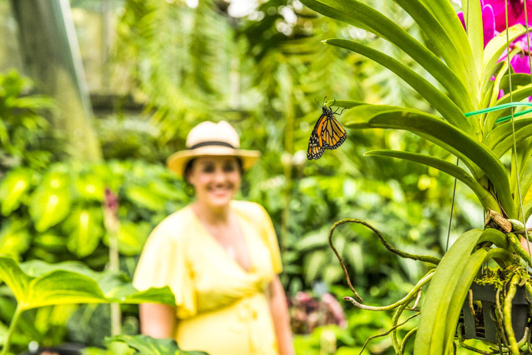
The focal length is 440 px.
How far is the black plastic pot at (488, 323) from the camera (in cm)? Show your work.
Opposite edges: (462, 312), (529, 312)
Physical size ~ 6.4 cm
Size in pixels = 529 - 462 = 67 px
Distance = focal length * physical size / size in pixels = 440 * 6.4 / 67 = 42.0 cm
